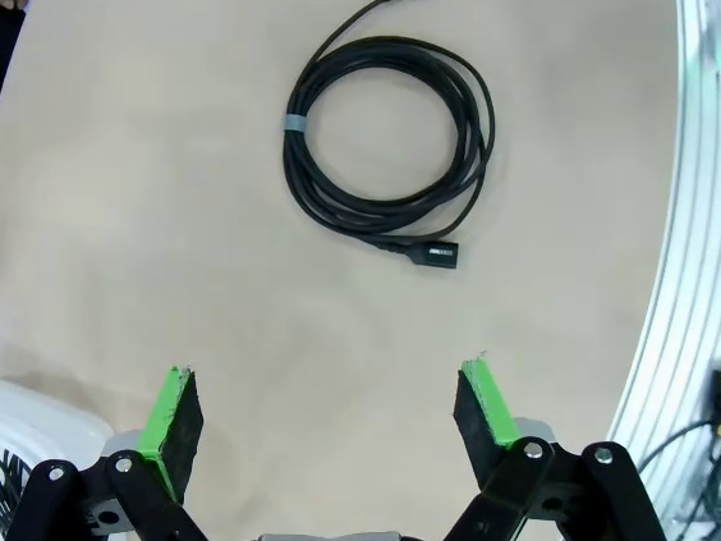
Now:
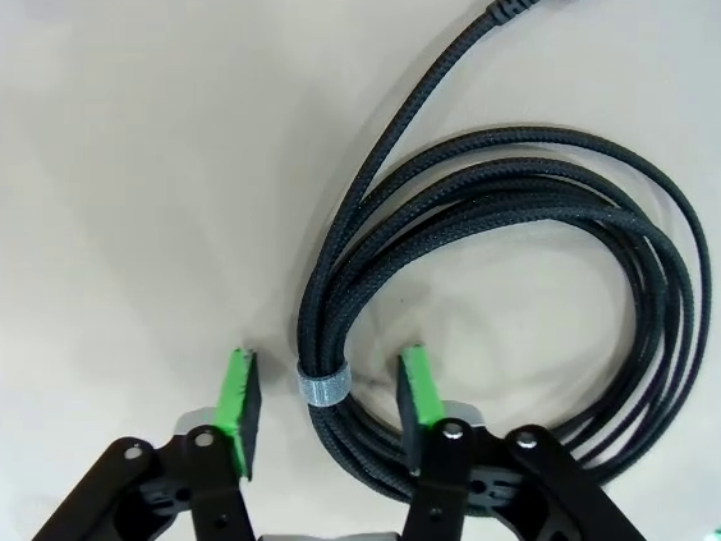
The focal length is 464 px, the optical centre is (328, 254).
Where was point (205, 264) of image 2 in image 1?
[258, 72]
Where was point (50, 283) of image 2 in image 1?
[181, 75]
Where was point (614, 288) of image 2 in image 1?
[441, 112]
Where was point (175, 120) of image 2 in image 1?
[265, 19]
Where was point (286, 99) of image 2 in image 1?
[307, 18]
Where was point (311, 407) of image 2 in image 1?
[284, 137]
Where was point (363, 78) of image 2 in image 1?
[336, 15]
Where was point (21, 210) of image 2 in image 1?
[182, 43]
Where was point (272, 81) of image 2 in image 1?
[304, 12]
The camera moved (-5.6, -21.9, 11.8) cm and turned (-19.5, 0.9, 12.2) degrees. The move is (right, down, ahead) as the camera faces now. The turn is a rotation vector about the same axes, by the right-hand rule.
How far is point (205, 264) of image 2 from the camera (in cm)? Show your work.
In image 1: (258, 72)
Lens distortion: too large to triangulate
Depth ≈ 13.9 cm
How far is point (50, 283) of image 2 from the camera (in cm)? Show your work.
In image 1: (181, 75)
Lens distortion: too large to triangulate
Depth ≈ 14.5 cm
